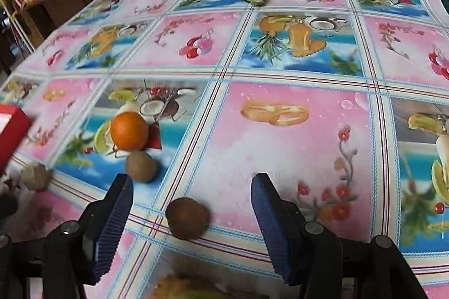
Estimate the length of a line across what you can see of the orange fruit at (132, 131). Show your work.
Physical span ≈ 3.0 cm
Edges: (109, 131), (148, 131)
Span in pixels = 148 - 109 = 39 px
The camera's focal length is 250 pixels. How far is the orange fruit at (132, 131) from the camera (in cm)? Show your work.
Distance from the camera = focal length × physical span / span in pixels = 250 × 3.0 / 39 = 19.2 cm
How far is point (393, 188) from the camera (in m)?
0.118
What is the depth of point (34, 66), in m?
0.417
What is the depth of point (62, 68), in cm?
36.8
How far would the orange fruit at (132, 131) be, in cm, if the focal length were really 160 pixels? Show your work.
Distance from the camera = focal length × physical span / span in pixels = 160 × 3.0 / 39 = 12.3 cm
